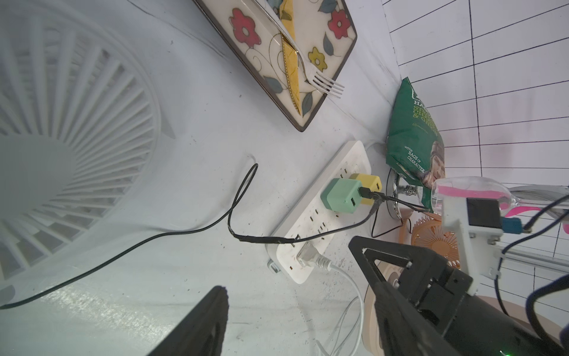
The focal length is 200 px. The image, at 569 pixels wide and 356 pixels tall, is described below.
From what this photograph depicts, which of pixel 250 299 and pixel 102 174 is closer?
pixel 102 174

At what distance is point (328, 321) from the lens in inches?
14.57

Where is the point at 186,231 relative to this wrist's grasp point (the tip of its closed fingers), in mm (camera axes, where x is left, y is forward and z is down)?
(103, 104, 0)

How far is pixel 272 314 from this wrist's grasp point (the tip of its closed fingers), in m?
0.229

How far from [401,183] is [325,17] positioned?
361mm

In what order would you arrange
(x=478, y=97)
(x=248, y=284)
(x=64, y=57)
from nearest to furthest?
(x=64, y=57), (x=248, y=284), (x=478, y=97)

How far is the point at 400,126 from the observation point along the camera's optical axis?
0.422 metres

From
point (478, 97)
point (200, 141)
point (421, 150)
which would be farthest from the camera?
point (478, 97)

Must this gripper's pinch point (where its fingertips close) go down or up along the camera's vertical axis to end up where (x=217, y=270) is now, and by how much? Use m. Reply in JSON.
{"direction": "down", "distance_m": 0.047}

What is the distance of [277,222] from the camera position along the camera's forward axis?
277 millimetres

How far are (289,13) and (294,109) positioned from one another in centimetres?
10.5

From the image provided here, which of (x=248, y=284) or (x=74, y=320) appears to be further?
(x=248, y=284)

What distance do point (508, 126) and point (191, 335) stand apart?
2.194ft

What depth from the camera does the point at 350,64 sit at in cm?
36.0

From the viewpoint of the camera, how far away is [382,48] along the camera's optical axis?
43.8 cm

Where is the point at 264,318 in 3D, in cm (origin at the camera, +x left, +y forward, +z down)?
(3.4, 27.2, 18.0)

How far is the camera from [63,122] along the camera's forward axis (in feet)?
0.459

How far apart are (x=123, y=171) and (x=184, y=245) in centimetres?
8.3

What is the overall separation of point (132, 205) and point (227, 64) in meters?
0.156

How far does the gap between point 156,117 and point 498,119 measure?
2.142 ft

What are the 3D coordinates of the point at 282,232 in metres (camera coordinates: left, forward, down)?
(0.009, 0.264, 0.068)

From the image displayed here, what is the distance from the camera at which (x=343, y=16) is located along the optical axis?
0.996ft

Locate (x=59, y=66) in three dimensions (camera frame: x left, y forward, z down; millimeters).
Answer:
(159, 137, -71)

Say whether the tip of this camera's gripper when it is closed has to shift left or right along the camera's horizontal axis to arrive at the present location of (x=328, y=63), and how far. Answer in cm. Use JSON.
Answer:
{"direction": "right", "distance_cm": 5.7}

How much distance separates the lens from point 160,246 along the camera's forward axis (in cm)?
18.5

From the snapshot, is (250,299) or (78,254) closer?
(78,254)

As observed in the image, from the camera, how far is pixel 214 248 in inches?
8.61
